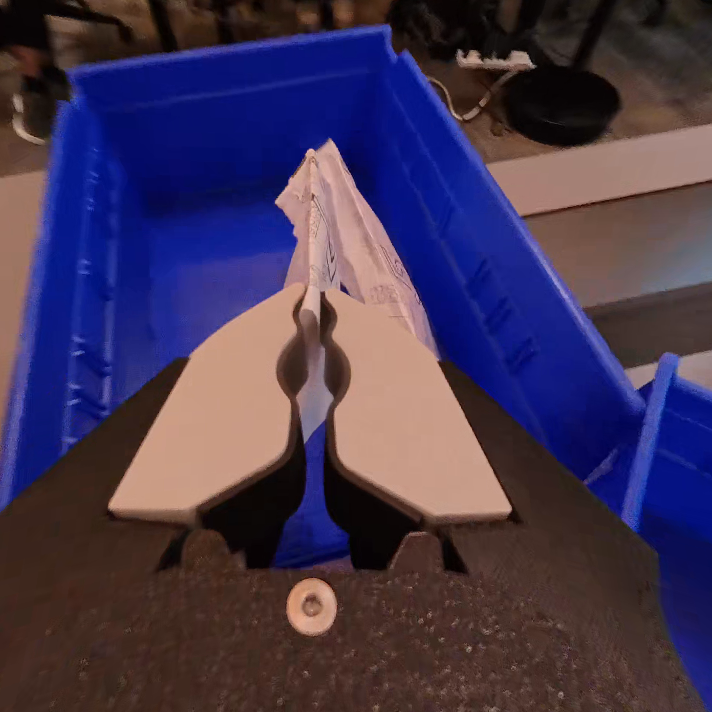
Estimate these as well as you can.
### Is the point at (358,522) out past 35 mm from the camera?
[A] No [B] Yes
B

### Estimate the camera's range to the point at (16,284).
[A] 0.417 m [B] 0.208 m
B

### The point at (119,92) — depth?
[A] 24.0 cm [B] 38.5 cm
A

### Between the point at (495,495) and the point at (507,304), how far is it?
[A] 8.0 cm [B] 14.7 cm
B

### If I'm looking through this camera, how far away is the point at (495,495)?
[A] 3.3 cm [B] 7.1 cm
B

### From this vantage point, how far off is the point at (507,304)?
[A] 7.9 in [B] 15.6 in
A

